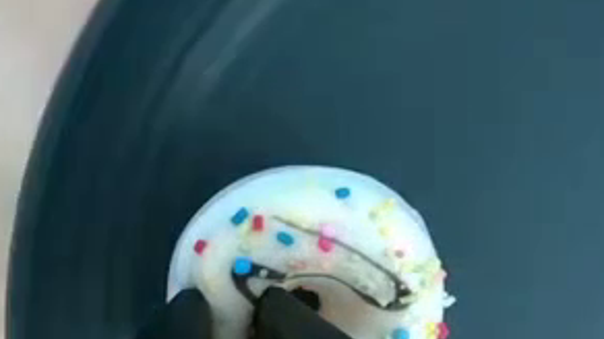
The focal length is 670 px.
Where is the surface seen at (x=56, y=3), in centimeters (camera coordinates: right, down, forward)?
(-3.9, -2.7, 10.4)

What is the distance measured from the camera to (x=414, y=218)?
0.328 ft

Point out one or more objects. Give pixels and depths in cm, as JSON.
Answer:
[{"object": "white sprinkled donut", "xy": [338, 286], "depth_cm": 9.3}]

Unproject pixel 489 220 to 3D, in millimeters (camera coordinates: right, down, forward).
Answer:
(31, 9, 121)

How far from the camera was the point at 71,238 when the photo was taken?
84 millimetres

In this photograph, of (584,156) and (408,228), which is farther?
(584,156)

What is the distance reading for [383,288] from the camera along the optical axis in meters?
0.094

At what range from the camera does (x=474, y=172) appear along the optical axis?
0.391 ft

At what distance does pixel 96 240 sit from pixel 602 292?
3.58 inches

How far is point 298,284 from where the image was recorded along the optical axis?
9.3cm

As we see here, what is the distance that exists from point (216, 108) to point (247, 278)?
2.4cm

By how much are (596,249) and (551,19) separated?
0.133 feet

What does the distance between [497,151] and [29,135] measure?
7.8 centimetres

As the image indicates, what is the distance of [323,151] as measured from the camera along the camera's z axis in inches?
4.28

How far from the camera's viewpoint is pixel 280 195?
9.6 centimetres

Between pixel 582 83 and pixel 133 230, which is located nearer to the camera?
pixel 133 230

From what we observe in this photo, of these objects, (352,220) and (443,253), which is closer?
(352,220)

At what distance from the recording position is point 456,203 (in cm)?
11.9
